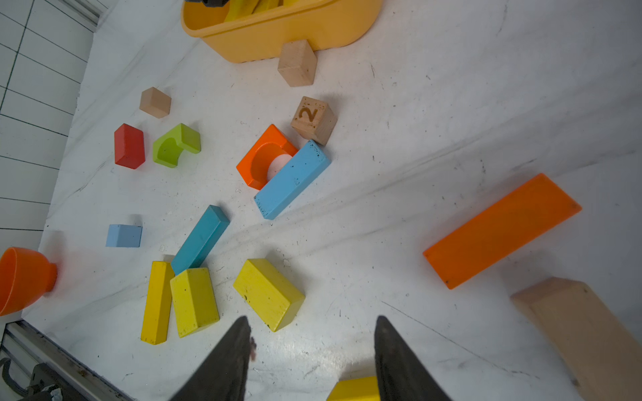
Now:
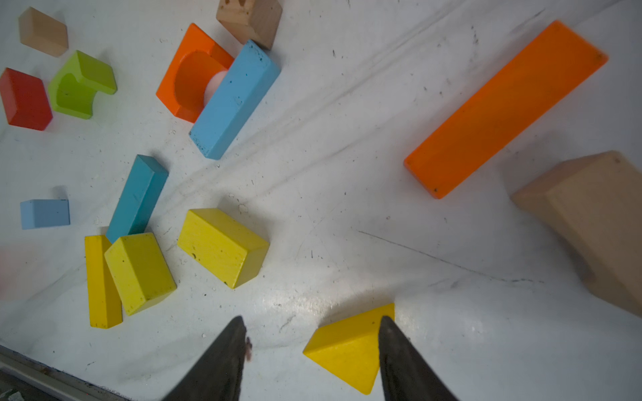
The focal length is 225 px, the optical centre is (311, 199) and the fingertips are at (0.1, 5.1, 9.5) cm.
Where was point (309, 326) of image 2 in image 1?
[331, 378]
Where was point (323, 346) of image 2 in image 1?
[343, 398]
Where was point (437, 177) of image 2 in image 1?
[449, 272]
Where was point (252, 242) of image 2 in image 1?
[293, 294]
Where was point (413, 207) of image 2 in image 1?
[428, 290]
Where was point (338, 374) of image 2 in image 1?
out of view
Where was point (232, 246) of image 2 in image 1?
[278, 296]
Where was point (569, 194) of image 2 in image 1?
[549, 310]
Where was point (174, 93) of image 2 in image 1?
[250, 169]
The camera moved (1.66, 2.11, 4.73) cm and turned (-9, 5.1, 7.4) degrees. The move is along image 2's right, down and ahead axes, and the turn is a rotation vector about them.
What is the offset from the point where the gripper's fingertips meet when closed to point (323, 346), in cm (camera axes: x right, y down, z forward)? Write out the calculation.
Match in image 1: (343, 398)
Lens distortion: small
Corrected for the turn = (343, 398) rotated by (9, -5.1, -7.4) degrees = (341, 337)
Shift in x = 341 − 323 = 18 px
Pixels from centre = 341 − 311 = 30 px
Depth = (focal length × move right − pixels from centre × move ahead) / shift = (225 × 1.66 − 30 × 4.73) / 18 = (373.5 − 141.9) / 18 = 231.6 / 18 = 12.9 cm
Right of the camera ≈ 0.7 cm
Down from the camera ≈ 7.9 cm
Offset = (right, down, depth) − fingertips = (0.7, 7.9, 12.9) − (0.1, 5.1, 9.5) = (0.6, 2.8, 3.4) cm
Is that point where the fingertips would close? no
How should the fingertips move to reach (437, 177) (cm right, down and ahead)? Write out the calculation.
Match in image 1: (449, 272)
Lens distortion: small, but non-square pixels can throw off triangulation
Estimated depth ≈ 12.5 cm
Right of the camera = (x − centre x) × depth / focal length = (437 − 311) × 12.5 / 225 = 7.0 cm
Down from the camera = (y − centre y) × depth / focal length = (177 − 199) × 12.5 / 225 = -1.2 cm
Offset = (right, down, depth) − fingertips = (7.0, -1.2, 12.5) − (0.1, 5.1, 9.5) = (6.9, -6.3, 3.0) cm
Is that point where the fingertips would close? no
